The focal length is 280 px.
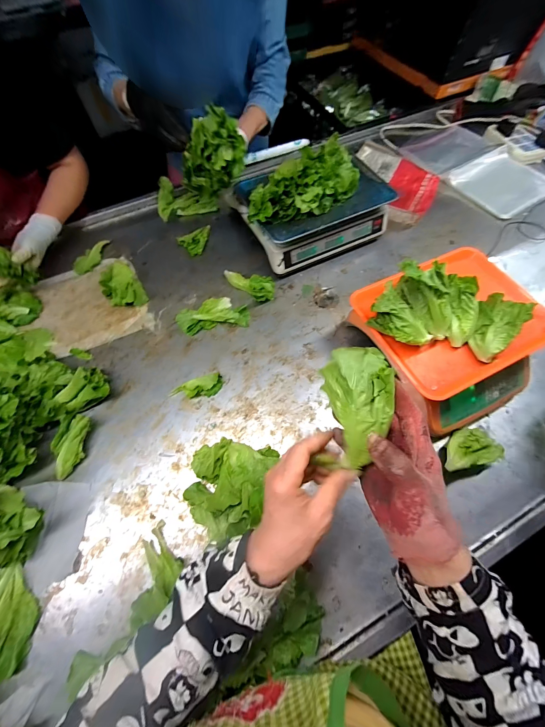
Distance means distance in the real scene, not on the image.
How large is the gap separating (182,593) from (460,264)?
699mm

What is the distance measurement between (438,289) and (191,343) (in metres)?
0.478

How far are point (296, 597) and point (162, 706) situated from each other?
0.226 metres

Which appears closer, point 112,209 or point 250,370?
point 250,370

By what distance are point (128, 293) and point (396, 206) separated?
0.804 meters

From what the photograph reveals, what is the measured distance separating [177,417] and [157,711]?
376 mm

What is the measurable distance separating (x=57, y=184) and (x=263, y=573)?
90.2 cm

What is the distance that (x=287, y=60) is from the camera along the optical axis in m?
0.683

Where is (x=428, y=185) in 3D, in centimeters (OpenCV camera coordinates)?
(45.9, -52.4, 84.0)

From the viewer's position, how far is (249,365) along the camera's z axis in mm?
600

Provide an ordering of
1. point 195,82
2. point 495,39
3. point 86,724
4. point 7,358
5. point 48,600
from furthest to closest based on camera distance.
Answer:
point 495,39, point 195,82, point 7,358, point 48,600, point 86,724

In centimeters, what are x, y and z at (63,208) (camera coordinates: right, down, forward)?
(-51.3, -38.0, 69.8)

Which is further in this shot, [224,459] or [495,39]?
[495,39]

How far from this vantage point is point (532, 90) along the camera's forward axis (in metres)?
1.050

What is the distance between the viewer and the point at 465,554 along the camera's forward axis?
25.6 centimetres

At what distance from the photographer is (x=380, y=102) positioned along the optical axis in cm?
127.0

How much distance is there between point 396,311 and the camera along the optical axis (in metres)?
0.454

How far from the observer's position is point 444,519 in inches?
9.44

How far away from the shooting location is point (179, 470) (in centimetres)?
50.8

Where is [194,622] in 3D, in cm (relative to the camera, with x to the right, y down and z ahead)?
(-7.1, 23.6, 26.0)

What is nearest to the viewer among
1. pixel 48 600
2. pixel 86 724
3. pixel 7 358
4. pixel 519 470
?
pixel 86 724

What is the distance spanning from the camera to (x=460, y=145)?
3.199ft
